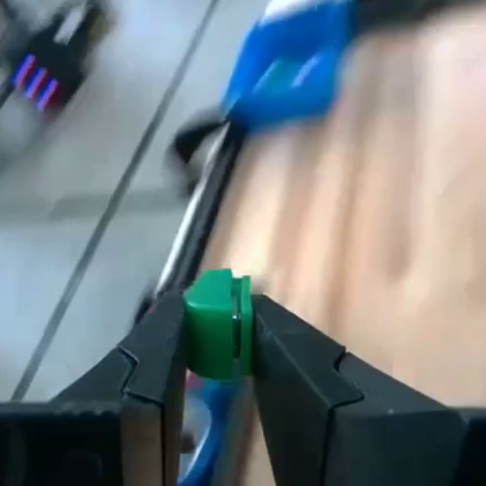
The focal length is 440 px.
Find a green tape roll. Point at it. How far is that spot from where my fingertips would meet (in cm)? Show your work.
Where the fingertips would meet: pixel (220, 323), depth ≈ 11.0 cm
Green tape roll: pixel (218, 324), depth ≈ 9.6 cm
Forward = object depth - fingertip depth = 9.6 - 11.0 = -1.4 cm
Right of the fingertips ≈ -0.2 cm
Down from the fingertips ≈ -0.2 cm
Straight-line distance = sqrt(forward^2 + right^2 + down^2) = sqrt((-1.4)^2 + (-0.2)^2 + (-0.2)^2) = 1.4 cm
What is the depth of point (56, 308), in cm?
198.4
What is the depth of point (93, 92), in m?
3.307
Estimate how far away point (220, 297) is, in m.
0.100
